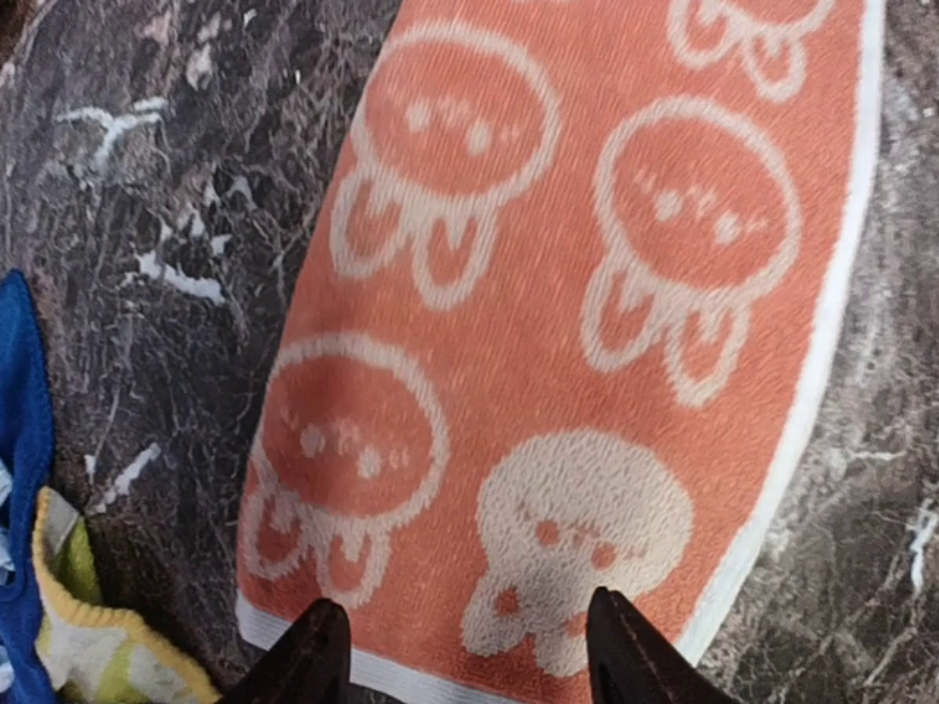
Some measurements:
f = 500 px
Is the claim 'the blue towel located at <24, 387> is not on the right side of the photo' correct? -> yes
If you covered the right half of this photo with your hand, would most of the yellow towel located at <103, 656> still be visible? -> yes
